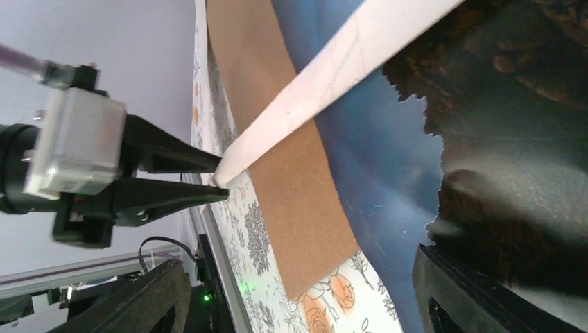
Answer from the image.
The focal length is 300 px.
What is the depth value of the pale strip at <385, 24>? Reply in plain English.
=> The distance between the lens and the pale strip at <385, 24> is 9.6 centimeters.
Should the hand be moved left or right to match up with the pale strip at <385, 24>? Reply in plain English.
=> With the gripper as reference, the pale strip at <385, 24> sits to the right.
To aim at the pale strip at <385, 24>, must I shift up or down in what my camera sees? Reply in plain English.
=> In the camera picture, the jaws need to travel toward the pale strip at <385, 24> by going up.
